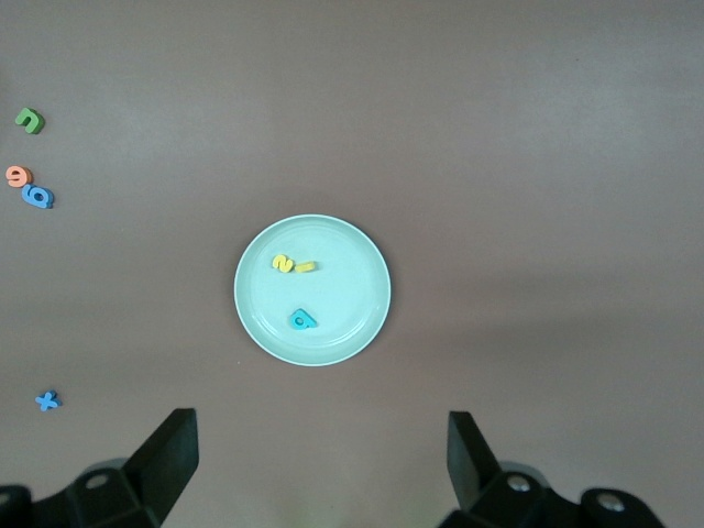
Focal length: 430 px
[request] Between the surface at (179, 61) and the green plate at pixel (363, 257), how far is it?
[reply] 32.9 centimeters
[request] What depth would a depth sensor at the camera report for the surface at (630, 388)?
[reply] 59.8 centimeters
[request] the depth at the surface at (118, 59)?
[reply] 51.1 centimeters
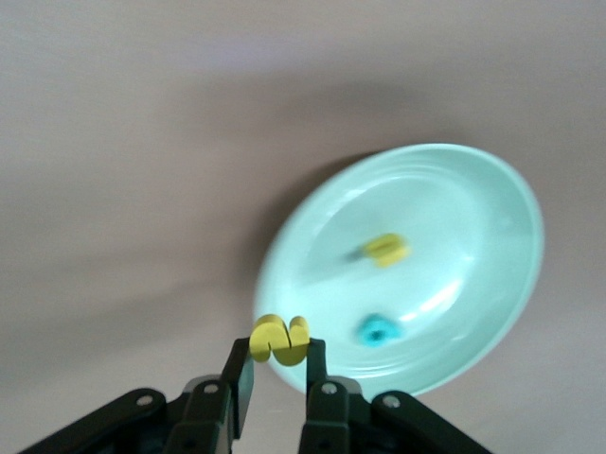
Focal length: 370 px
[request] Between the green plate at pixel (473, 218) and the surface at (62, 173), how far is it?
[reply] 25.2 centimeters
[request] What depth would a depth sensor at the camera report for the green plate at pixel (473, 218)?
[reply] 25.2 centimeters
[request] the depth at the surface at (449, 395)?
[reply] 33.8 centimeters
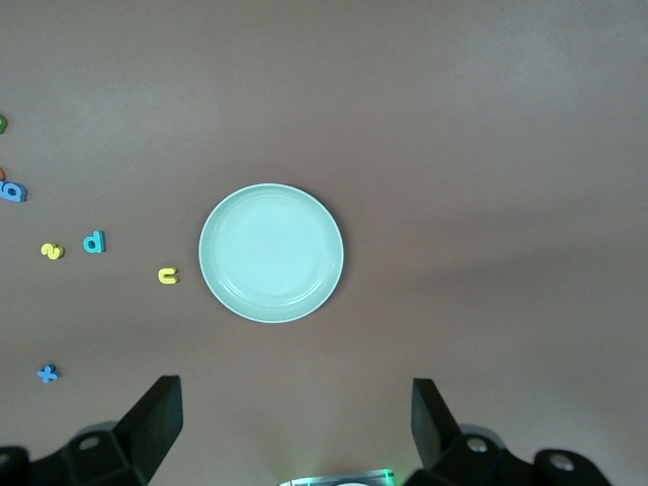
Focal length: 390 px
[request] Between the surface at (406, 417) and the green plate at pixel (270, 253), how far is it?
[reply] 34.8 centimeters
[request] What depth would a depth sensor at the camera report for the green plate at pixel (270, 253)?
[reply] 56.0 centimeters
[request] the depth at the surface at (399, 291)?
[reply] 58.0 centimeters
